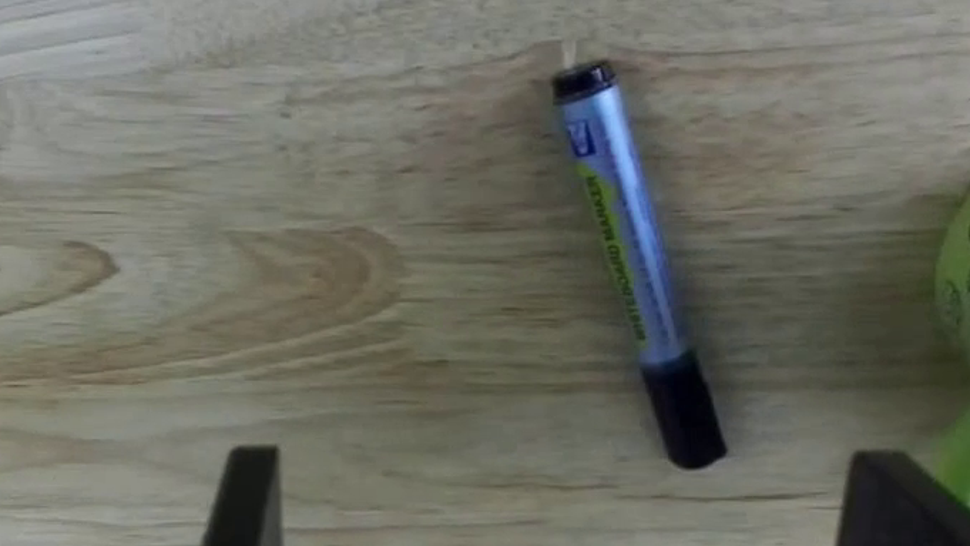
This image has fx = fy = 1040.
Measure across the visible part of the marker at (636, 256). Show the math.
Actual size ≈ 12.9 cm
Endpoints: (577, 66), (702, 466)
Size in pixels = √((702 − 577)² + (466 − 66)²) = 419 px
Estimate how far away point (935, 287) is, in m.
0.308
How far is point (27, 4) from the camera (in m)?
0.316
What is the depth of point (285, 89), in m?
0.315
